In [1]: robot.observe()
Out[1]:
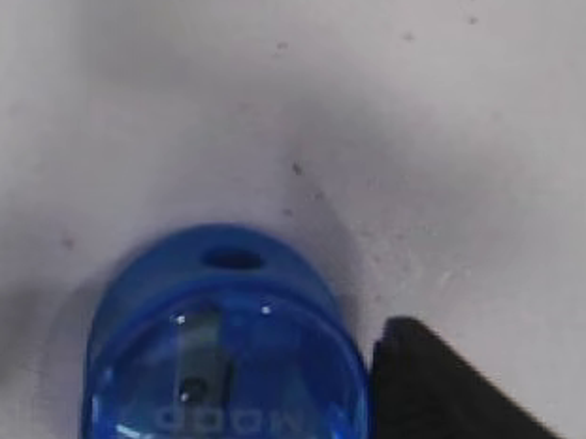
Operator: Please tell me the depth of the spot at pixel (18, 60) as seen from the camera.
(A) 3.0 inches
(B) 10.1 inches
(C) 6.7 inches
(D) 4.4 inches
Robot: D
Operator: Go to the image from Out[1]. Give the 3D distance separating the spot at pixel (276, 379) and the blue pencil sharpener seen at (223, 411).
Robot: 0.3 inches.
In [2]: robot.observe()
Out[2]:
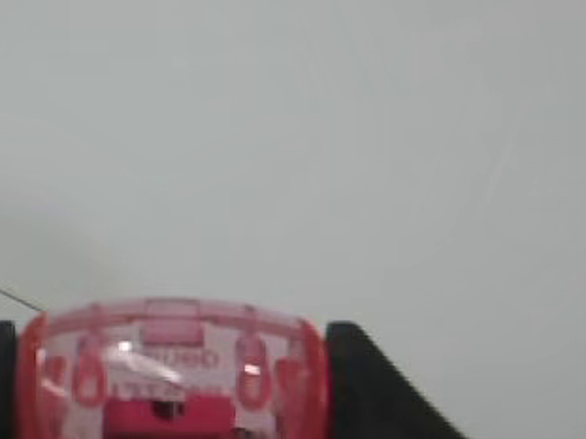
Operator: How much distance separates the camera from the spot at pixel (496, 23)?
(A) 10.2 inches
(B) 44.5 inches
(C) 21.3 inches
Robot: C
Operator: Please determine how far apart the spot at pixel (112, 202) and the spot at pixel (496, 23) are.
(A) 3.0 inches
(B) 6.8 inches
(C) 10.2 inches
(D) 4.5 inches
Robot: C
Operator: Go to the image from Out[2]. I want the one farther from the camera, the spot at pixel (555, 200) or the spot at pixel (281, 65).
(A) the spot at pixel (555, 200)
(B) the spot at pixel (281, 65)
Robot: B
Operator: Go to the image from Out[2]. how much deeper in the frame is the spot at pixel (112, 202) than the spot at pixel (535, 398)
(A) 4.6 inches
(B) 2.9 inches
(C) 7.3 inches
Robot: B
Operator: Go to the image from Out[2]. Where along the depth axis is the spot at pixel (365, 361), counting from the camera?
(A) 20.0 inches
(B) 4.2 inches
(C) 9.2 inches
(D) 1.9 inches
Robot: B
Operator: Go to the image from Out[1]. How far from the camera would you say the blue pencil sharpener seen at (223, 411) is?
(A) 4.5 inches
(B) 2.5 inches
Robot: A
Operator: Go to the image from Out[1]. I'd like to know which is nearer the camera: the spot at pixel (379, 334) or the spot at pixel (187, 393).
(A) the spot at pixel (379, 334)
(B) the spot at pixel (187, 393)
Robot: B
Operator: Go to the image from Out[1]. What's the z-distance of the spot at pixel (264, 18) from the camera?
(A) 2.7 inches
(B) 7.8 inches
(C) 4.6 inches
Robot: C
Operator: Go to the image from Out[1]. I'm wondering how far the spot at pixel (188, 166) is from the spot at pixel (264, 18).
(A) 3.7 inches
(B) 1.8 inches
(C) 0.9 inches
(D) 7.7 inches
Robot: C
